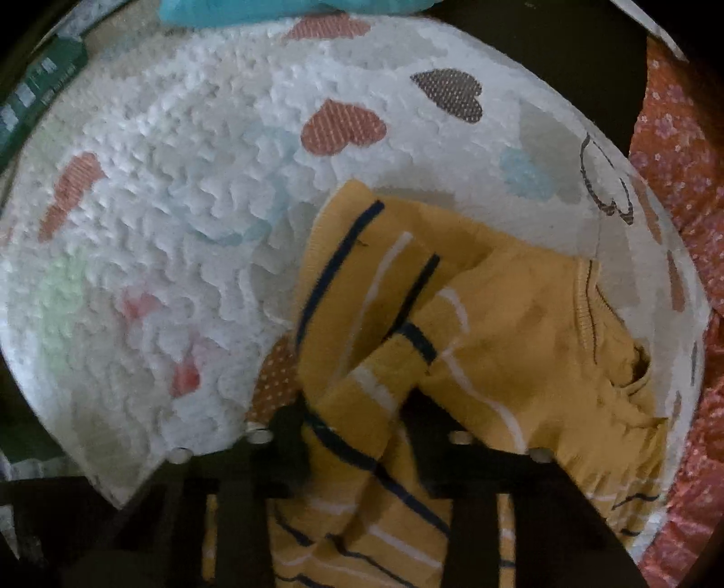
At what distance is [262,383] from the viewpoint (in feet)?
0.401

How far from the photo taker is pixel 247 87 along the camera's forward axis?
152mm

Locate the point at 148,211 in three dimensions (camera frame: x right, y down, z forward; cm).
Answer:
(-13.1, -6.1, 12.9)

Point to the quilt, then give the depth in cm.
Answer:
(180,203), 13.3 cm

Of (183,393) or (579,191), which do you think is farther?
(579,191)

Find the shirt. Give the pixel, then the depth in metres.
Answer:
(497, 339), 0.103 metres

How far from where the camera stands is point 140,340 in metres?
0.117

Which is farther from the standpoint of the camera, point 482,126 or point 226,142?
point 482,126

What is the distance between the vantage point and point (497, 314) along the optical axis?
0.103m

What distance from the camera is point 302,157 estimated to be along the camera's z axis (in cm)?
14.6

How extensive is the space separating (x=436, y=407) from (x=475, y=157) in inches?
6.49

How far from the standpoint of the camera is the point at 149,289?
0.401ft

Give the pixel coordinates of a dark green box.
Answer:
[40, 86]

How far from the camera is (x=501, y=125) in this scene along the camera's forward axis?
0.546ft

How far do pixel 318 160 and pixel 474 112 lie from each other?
0.452 feet

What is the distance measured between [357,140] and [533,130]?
165 millimetres

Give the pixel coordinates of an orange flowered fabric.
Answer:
(679,190)

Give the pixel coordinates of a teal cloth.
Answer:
(271, 9)

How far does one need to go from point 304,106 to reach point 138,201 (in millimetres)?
131

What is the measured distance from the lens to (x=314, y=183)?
0.473ft

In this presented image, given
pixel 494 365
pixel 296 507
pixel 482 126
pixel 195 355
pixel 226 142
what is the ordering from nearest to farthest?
pixel 296 507 < pixel 494 365 < pixel 195 355 < pixel 226 142 < pixel 482 126

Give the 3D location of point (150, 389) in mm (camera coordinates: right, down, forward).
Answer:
(-111, 42, 114)
